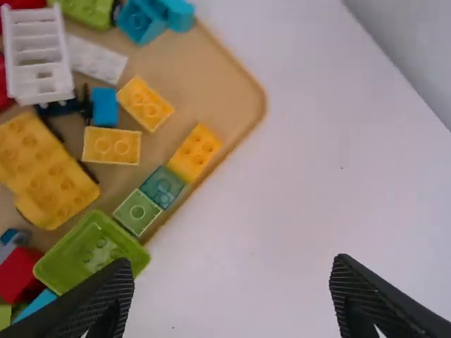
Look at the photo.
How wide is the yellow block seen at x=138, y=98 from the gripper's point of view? Approx. 3.3 cm.
